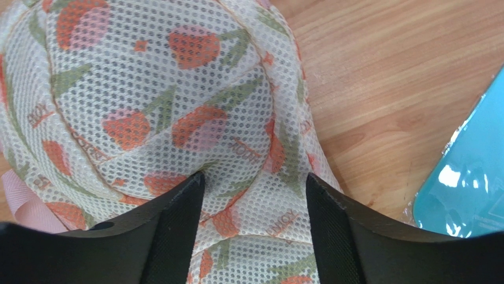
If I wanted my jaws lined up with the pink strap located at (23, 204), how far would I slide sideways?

15.6 centimeters left, roughly.

